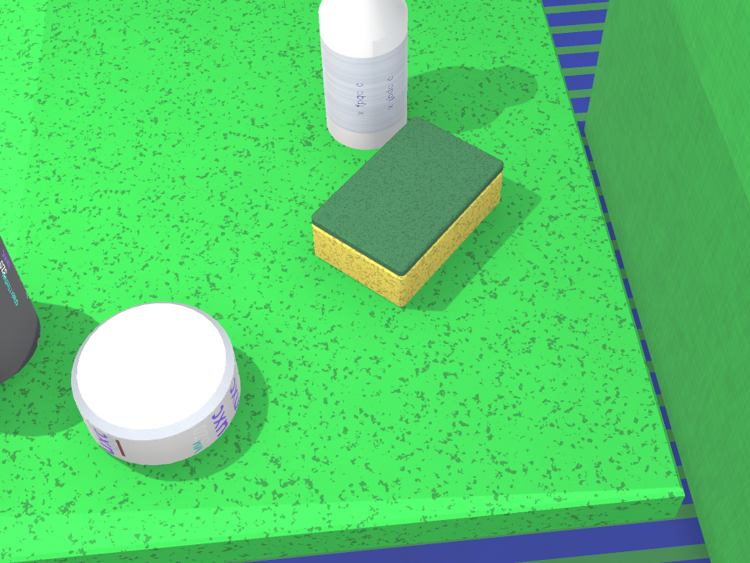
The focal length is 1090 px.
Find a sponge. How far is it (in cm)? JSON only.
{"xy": [407, 209], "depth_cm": 62.4}
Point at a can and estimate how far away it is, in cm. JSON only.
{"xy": [156, 382], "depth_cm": 56.0}
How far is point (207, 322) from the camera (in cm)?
58.2
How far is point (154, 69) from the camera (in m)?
0.750
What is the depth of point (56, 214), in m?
0.674
